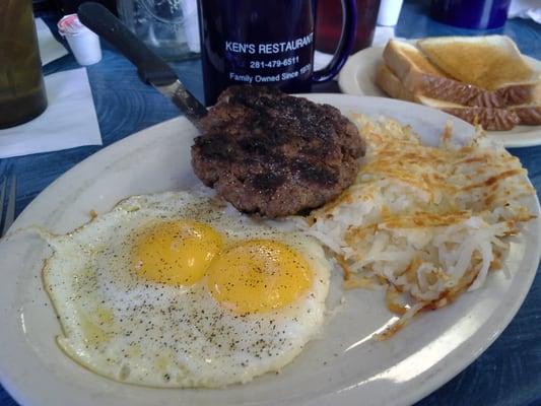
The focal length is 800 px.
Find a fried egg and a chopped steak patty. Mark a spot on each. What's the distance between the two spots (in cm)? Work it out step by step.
Fried egg: pixel (184, 293), depth ~ 43.8 cm
Chopped steak patty: pixel (275, 151), depth ~ 47.8 cm
Offset across the image ~ 9.5 cm
Depth offset = 47.8 - 43.8 = 4.0 cm
Distance = sqrt(offset across the image**2 + depth offset**2) = sqrt(9.5**2 + 4.0**2) = 10.3 cm
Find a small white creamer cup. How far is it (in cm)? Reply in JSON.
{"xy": [80, 40], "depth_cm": 66.3}
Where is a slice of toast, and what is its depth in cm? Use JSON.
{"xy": [449, 107], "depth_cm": 57.4}
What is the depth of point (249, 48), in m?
0.53
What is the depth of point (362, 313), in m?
0.43
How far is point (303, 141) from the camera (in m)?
0.48
